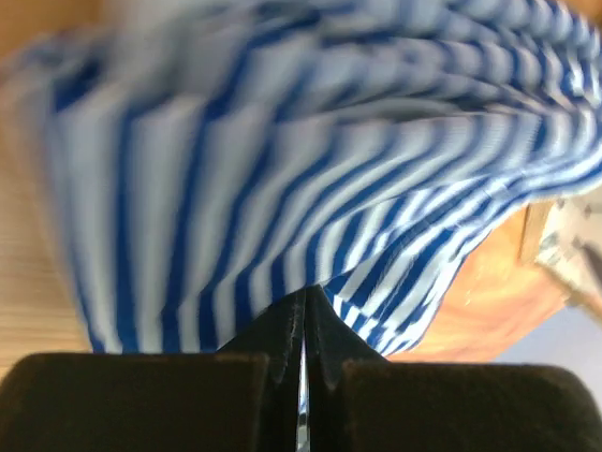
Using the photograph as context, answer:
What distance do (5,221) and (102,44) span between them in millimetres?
40

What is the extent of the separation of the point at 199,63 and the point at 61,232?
45 mm

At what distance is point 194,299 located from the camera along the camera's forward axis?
0.11 metres

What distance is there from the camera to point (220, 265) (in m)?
0.11

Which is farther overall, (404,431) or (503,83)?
(503,83)

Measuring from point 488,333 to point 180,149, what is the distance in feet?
1.50

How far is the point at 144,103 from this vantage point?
0.08m

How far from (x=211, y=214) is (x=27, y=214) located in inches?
1.44

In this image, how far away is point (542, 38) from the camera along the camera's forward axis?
12.4 cm

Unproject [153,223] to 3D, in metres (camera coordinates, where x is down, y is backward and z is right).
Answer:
(0.000, -0.093, -0.032)

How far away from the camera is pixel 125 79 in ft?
0.24

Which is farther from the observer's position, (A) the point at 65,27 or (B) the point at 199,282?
(B) the point at 199,282

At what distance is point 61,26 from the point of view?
2.52 inches

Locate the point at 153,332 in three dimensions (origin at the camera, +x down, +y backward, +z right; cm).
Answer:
(2.9, -11.3, -4.0)

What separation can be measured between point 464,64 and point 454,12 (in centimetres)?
1.4

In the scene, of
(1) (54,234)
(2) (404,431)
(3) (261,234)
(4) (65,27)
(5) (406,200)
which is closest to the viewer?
(2) (404,431)

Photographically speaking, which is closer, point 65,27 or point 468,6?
point 65,27

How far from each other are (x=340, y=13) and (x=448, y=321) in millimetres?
280

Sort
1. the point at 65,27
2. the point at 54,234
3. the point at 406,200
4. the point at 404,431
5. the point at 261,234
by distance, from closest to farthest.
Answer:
the point at 404,431
the point at 65,27
the point at 54,234
the point at 261,234
the point at 406,200

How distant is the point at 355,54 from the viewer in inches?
3.62

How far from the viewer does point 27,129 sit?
7.1cm

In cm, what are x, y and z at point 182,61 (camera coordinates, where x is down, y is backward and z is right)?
(-3.0, -7.7, -2.1)

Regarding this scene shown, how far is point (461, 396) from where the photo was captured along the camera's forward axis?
0.104 feet
